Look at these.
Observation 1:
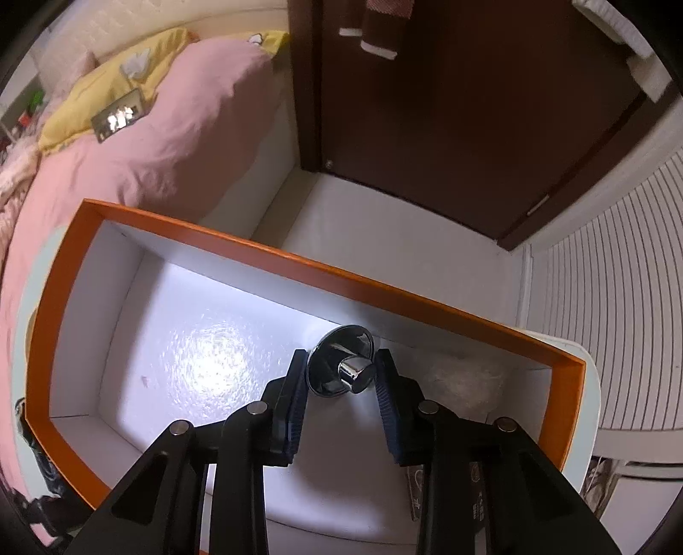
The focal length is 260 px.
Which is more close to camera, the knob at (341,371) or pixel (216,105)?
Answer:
I'd say the knob at (341,371).
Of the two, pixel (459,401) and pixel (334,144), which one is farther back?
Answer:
pixel (334,144)
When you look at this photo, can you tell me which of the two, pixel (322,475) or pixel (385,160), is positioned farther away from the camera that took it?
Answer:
I'd go with pixel (385,160).
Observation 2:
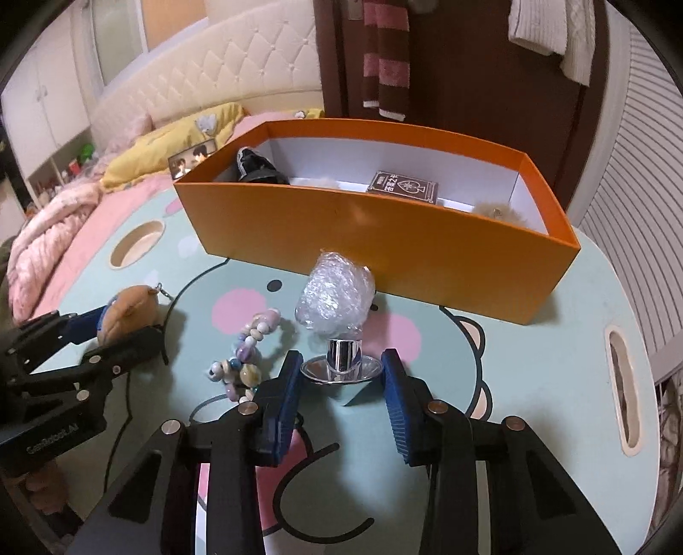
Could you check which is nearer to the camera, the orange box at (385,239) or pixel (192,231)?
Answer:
The orange box at (385,239) is closest.
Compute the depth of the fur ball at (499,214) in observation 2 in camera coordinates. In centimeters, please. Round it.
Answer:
16 cm or so.
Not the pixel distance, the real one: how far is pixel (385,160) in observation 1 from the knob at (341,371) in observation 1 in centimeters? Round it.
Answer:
approx 75 cm
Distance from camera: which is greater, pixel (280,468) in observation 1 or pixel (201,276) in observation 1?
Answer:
That would be pixel (201,276) in observation 1.
